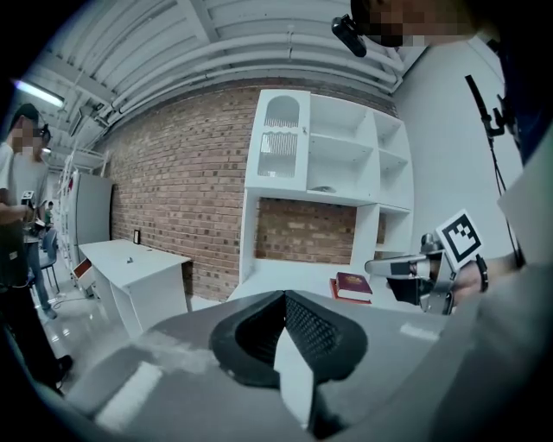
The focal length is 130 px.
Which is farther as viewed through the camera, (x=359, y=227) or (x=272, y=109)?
(x=359, y=227)

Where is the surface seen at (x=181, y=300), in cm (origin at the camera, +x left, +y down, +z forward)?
(77.9, 61.1, 79.9)

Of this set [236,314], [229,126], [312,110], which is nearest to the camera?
[236,314]

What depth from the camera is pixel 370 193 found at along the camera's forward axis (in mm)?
639

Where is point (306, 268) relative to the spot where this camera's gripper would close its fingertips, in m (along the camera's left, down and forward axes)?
(-0.163, 0.247, 0.721)

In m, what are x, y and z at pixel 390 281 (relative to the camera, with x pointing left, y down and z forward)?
(-0.194, 0.102, 0.178)

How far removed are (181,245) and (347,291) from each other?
122.6 cm

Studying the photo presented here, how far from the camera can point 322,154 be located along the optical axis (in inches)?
29.79

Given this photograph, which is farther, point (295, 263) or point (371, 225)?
point (295, 263)

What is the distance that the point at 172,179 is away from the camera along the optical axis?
0.927 meters

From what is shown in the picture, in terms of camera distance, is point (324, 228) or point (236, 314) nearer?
point (236, 314)

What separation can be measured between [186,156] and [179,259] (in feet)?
2.849

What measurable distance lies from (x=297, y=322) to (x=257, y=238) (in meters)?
0.855

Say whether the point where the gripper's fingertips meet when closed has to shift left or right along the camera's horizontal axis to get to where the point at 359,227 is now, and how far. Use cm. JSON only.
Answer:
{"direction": "right", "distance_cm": 49.7}

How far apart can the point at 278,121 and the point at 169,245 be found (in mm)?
1271

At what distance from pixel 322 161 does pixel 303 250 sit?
0.633m

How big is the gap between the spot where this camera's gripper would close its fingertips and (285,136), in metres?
0.685

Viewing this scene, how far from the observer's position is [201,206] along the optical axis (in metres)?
0.925

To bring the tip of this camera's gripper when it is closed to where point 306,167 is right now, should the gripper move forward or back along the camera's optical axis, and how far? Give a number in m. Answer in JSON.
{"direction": "forward", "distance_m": 0.469}

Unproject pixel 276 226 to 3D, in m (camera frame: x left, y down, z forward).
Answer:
(0.024, 0.020, 0.911)

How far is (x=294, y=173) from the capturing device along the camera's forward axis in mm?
592

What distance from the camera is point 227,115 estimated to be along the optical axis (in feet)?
2.917

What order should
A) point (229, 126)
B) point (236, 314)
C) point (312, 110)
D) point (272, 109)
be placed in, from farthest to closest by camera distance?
point (229, 126)
point (312, 110)
point (272, 109)
point (236, 314)

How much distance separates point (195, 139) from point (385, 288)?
1.801 metres

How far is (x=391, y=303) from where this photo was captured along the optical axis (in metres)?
0.473

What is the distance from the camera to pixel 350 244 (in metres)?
0.897

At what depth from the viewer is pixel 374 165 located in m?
0.589
